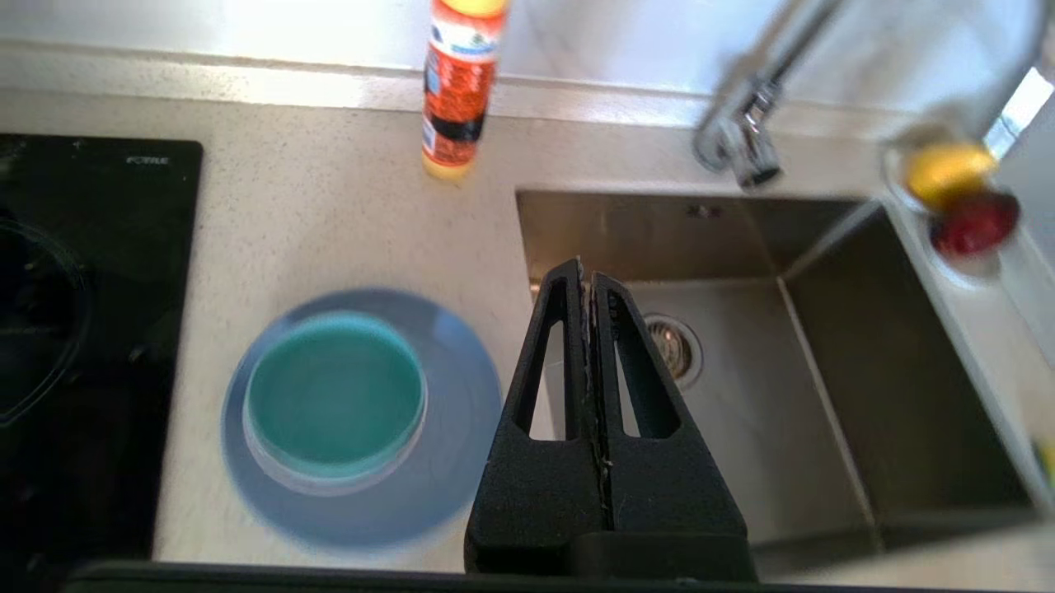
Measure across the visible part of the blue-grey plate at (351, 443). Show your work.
True size ≈ 20.6 cm
Opposite edges: (321, 544), (397, 290)
Size in pixels = √((397 - 321)² + (544 - 290)²) = 265 px
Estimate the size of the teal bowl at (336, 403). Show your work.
True size ≈ 13.4 cm
Opposite edges: (262, 470), (406, 343)
Size in pixels = √((406 - 262)² + (470 - 343)²) = 192 px
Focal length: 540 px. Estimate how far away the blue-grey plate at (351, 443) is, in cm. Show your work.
Depth = focal length × true size / size in pixels = 540 × 20.6 / 265 = 42.0 cm
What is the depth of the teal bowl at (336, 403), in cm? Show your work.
Depth = focal length × true size / size in pixels = 540 × 13.4 / 192 = 37.7 cm
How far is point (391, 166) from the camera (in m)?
0.55
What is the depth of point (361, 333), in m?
0.39
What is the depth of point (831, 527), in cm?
70.9
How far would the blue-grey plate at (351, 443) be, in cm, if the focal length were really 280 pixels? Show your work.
Depth = focal length × true size / size in pixels = 280 × 20.6 / 265 = 21.8 cm
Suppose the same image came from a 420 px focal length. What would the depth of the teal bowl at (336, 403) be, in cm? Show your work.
Depth = focal length × true size / size in pixels = 420 × 13.4 / 192 = 29.3 cm
